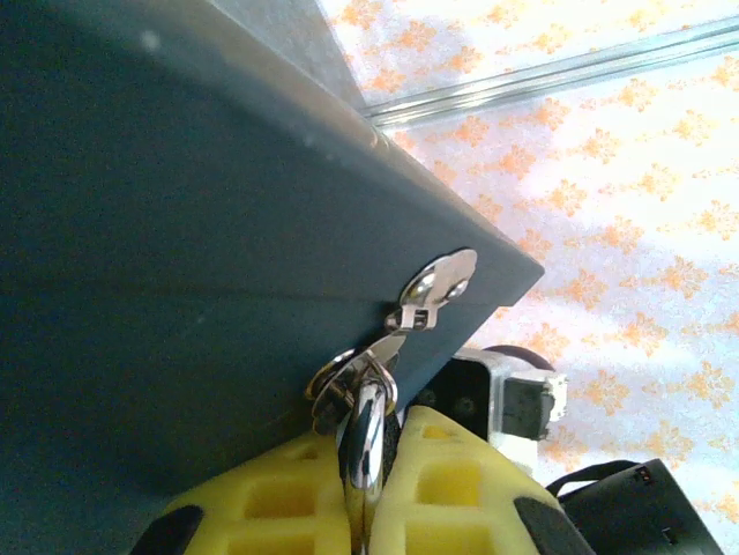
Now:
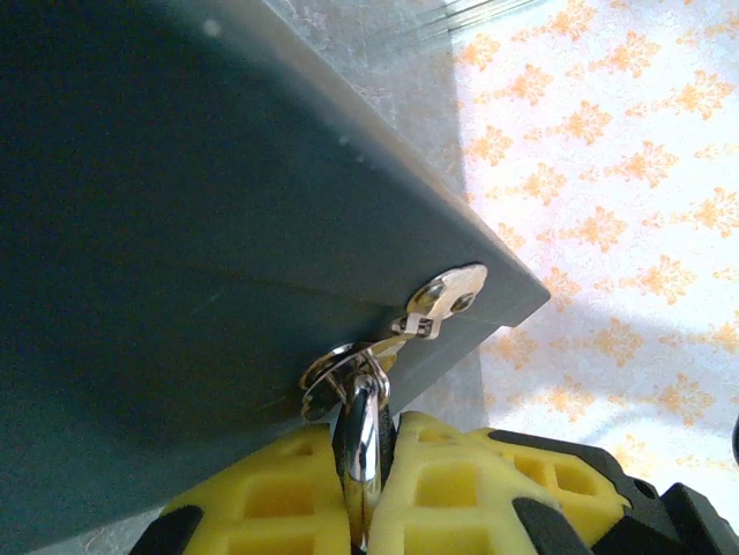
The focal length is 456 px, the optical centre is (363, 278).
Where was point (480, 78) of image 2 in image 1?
hidden
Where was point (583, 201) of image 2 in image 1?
hidden
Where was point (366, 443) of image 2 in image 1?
moved
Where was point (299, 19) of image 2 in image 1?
hidden
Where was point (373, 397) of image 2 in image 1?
moved
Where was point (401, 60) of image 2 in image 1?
hidden
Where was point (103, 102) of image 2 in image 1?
on the gripper
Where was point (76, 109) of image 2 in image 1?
on the gripper
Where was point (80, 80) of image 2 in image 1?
on the gripper
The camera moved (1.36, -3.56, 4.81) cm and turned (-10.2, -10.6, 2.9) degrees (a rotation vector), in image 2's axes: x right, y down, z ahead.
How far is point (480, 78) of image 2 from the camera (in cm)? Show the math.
Match in image 1: hidden, so can't triangulate
Estimated depth: about 65.8 cm
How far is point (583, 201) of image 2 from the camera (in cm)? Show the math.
Match in image 1: hidden, so can't triangulate
Estimated depth: about 58.8 cm
